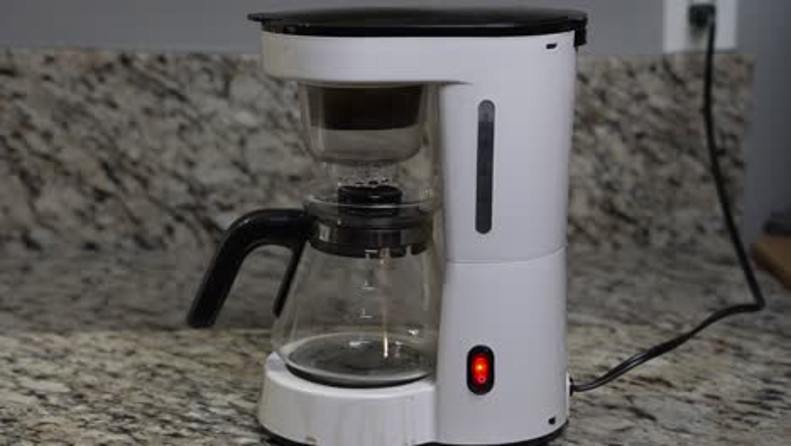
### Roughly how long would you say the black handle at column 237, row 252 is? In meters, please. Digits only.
0.10

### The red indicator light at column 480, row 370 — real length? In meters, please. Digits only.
0.03

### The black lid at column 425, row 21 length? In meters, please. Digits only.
0.20

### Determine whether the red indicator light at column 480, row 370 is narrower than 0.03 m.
yep

